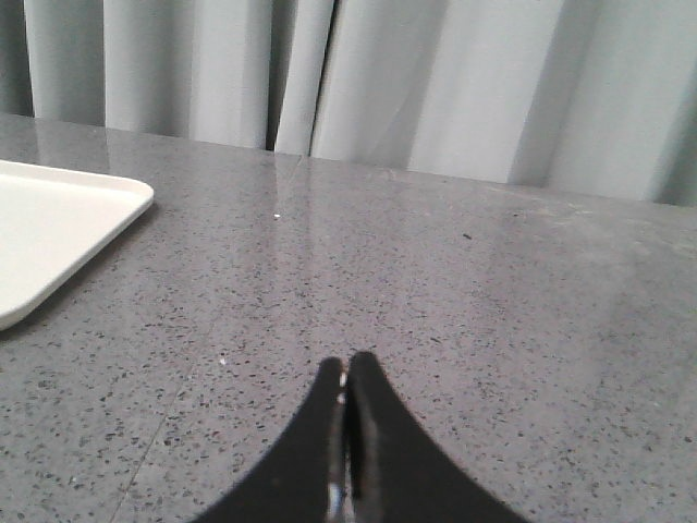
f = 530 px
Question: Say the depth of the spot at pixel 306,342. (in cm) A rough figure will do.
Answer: Somewhere near 28 cm.

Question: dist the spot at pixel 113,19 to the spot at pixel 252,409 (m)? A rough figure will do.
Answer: Roughly 0.51 m in a straight line.

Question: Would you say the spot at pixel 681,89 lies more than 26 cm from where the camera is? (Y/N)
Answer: Y

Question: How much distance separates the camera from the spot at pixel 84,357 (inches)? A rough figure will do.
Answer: It's about 10 in away.

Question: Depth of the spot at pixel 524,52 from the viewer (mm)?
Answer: Roughly 578 mm.

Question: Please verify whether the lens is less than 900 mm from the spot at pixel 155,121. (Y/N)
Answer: Y

